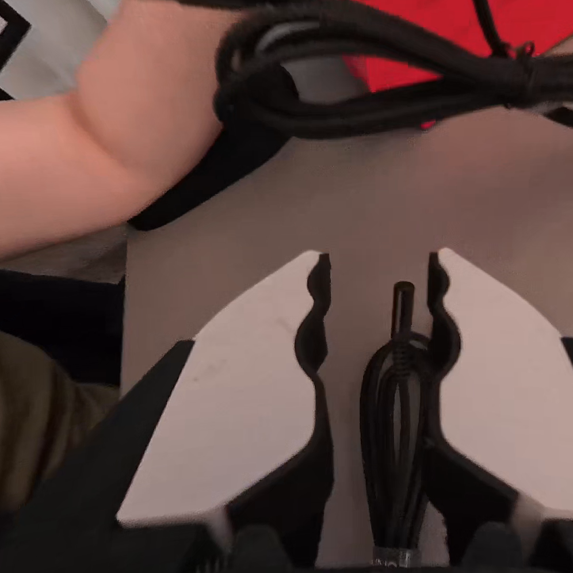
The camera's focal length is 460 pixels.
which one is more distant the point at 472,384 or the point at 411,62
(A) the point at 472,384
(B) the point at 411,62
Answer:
B
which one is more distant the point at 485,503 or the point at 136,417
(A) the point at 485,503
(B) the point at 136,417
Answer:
B
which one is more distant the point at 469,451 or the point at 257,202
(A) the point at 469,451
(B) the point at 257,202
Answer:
B
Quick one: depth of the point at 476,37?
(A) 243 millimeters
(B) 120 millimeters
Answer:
A
